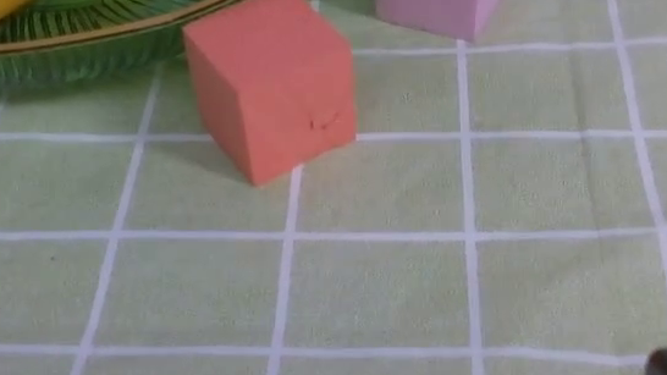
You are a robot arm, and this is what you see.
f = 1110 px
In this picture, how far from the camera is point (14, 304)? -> 28.5 cm.
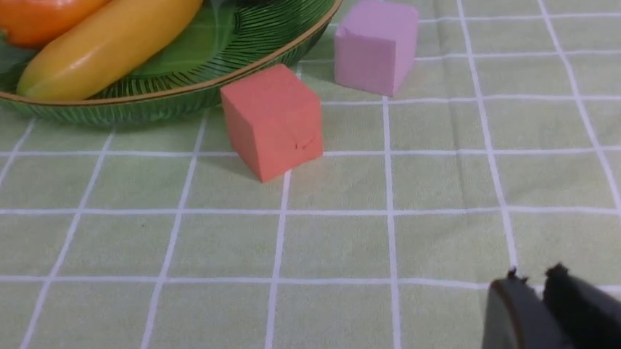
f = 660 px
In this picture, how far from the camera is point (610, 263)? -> 26.6 cm.
